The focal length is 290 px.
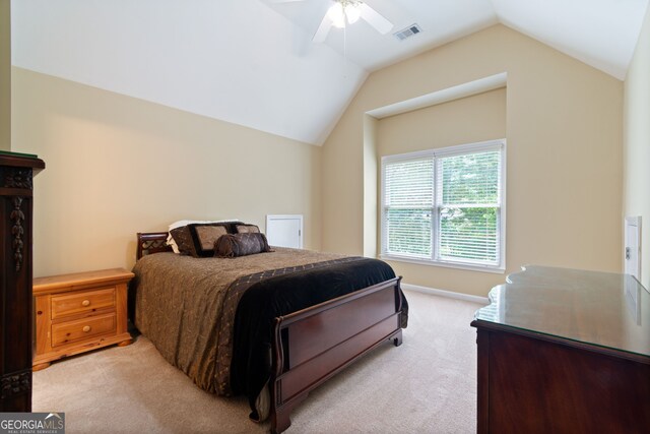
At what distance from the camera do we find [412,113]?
15.1ft

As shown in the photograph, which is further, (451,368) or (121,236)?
(121,236)

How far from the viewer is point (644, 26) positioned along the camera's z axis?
181cm

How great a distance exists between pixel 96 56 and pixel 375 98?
3507mm

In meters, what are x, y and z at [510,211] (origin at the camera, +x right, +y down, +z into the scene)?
(2.19, -0.06, 3.45)

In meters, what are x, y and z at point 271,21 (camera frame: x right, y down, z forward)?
(-0.60, -2.20, 3.29)

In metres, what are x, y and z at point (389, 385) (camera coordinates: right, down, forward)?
(0.46, 1.19, 2.06)

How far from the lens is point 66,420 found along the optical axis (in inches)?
65.7

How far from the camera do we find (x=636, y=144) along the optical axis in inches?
83.7

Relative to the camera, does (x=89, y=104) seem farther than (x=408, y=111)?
No

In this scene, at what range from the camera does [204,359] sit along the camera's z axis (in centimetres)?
189

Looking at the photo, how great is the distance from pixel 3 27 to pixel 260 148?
8.90 ft

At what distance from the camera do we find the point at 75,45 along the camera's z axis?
8.65 ft

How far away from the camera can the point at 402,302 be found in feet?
9.11

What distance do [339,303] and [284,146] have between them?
3414mm

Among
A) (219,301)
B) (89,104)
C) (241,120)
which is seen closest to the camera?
(219,301)

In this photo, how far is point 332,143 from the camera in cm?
527

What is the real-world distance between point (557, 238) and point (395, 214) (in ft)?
7.20

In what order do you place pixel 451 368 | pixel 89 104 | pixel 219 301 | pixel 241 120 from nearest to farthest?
pixel 219 301 < pixel 451 368 < pixel 89 104 < pixel 241 120

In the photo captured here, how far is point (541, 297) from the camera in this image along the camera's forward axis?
4.09 feet

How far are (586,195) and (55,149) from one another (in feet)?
17.2

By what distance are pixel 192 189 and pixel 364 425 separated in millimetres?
3181
